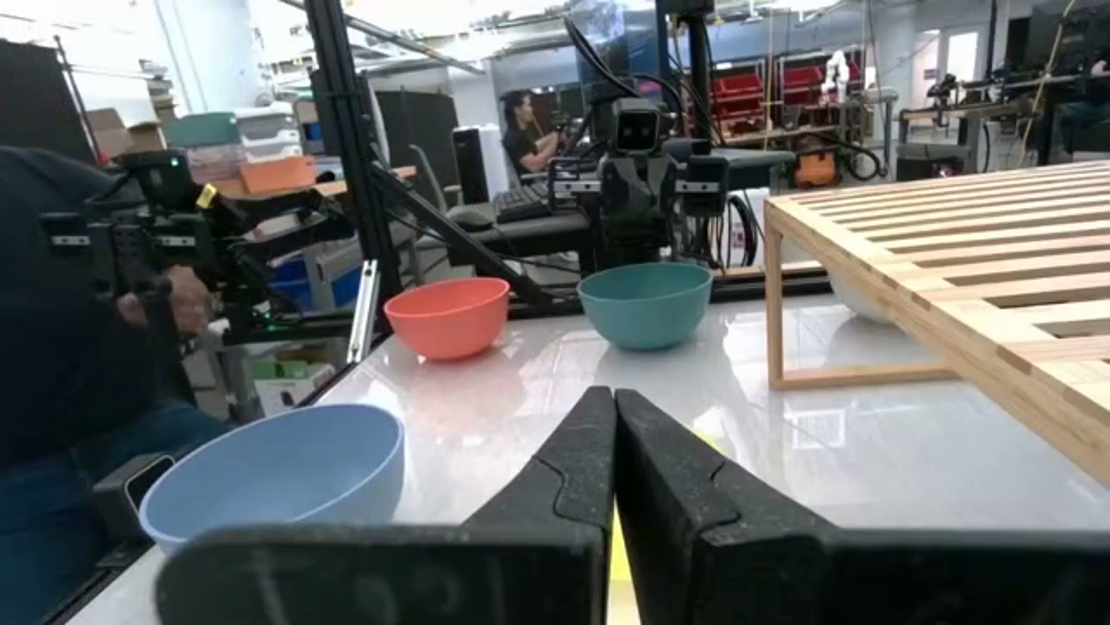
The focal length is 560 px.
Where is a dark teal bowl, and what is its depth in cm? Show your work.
Position in the image: (646, 301)
Edges: (585, 311), (707, 302)
Span in the image = sqrt((707 - 585)^2 + (311 - 302)^2) = 122 px
Real span ≈ 13.2 cm
Distance from the camera = focal length * real span / span in the image = 560 * 13.2 / 122 = 60.6 cm
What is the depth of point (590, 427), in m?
0.09
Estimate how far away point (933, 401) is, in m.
0.46
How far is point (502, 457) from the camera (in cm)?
46.4
